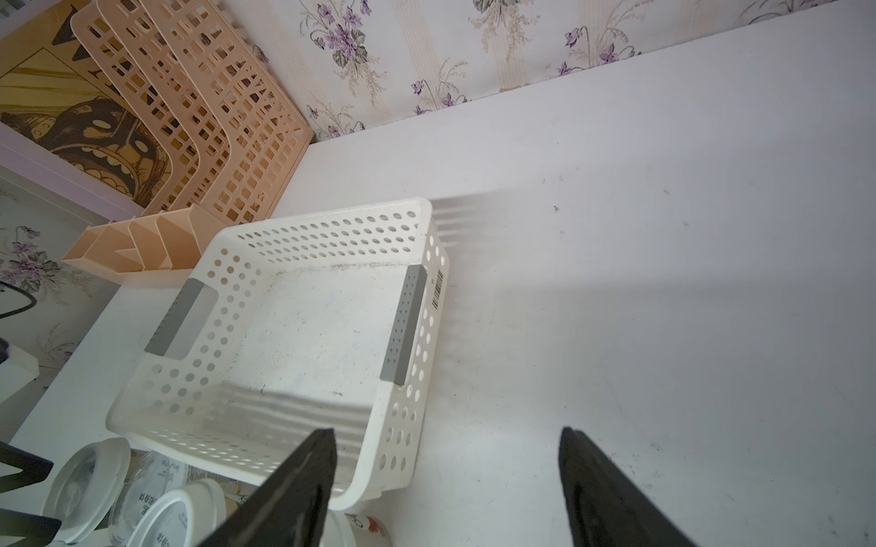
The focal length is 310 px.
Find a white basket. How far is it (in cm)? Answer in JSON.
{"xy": [269, 359], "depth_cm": 35.5}
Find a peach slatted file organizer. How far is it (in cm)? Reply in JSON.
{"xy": [92, 31], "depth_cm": 45.6}
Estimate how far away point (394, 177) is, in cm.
44.3
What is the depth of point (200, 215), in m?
0.418
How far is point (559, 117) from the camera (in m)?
0.379
